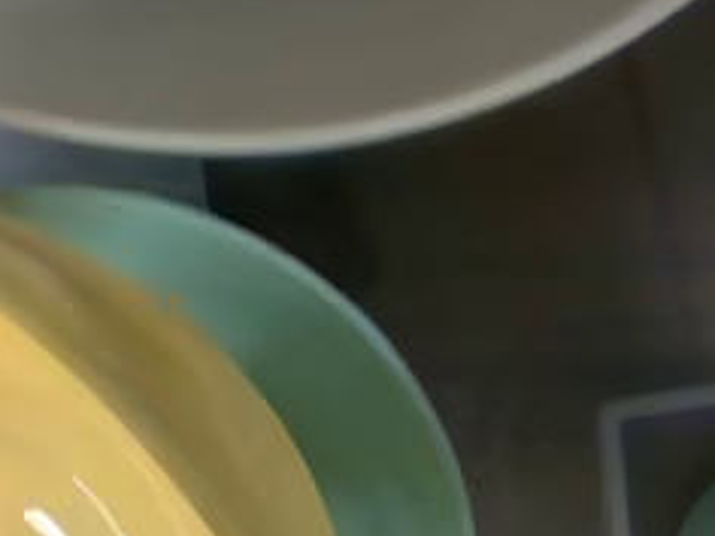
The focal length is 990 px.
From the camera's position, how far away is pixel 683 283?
0.211m

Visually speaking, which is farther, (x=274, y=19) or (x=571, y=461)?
(x=571, y=461)

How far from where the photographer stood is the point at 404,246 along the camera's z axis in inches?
8.05

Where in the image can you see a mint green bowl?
(395, 470)

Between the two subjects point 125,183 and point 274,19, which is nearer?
point 274,19

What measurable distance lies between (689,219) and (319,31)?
0.098 metres

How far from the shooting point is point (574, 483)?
0.211 meters

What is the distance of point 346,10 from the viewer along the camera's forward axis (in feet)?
0.521

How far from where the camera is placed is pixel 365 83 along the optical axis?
14.1cm

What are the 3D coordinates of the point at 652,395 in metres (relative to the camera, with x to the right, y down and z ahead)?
(0.064, 0.028, 0.212)

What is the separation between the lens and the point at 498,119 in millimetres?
205

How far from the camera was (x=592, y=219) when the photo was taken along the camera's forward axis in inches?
8.20

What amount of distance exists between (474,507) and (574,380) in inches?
1.37

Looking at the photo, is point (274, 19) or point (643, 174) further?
point (643, 174)

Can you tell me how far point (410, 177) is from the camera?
0.204 m

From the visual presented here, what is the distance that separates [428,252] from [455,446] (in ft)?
0.137

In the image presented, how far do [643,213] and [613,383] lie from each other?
0.120 feet

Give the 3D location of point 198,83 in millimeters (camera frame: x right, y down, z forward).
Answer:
(-23, -26, 144)
